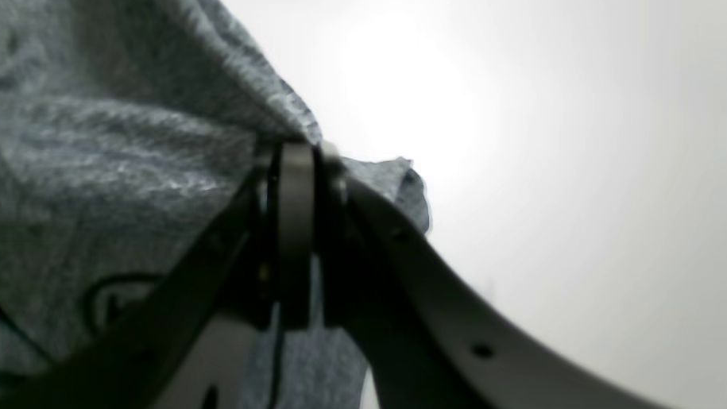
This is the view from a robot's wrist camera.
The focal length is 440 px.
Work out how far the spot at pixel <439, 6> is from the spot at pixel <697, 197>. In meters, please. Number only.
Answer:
0.21
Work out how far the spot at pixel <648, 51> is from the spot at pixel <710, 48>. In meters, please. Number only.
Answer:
0.06
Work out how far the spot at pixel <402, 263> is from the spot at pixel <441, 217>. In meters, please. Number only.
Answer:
0.18
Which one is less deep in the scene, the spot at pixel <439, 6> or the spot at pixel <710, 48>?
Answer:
spot at pixel <439, 6>
